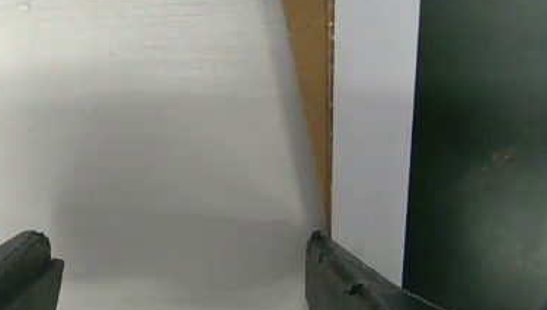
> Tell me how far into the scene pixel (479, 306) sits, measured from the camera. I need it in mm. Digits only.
149
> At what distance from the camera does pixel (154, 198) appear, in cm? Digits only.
15.0
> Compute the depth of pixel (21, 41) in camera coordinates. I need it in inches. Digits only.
5.4
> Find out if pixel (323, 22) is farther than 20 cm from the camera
Nope.
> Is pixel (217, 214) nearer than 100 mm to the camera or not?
Nope.
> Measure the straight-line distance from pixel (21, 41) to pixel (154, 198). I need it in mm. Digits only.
48
